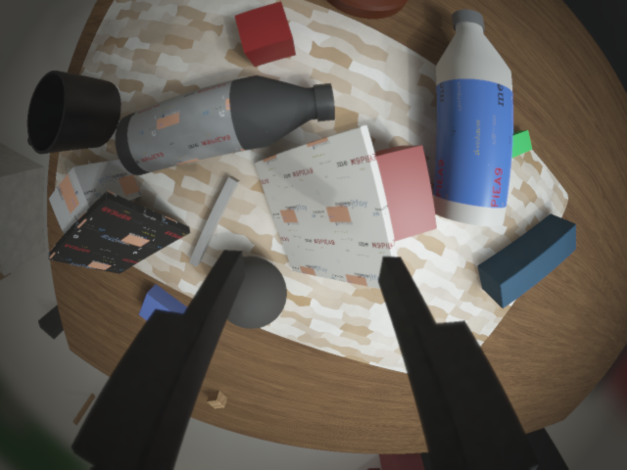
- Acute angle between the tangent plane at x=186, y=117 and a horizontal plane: 6°
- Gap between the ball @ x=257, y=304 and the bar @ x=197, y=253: 3cm
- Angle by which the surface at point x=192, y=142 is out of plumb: 56°
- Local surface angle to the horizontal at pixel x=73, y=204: 0°
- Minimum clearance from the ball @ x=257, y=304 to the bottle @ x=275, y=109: 9cm
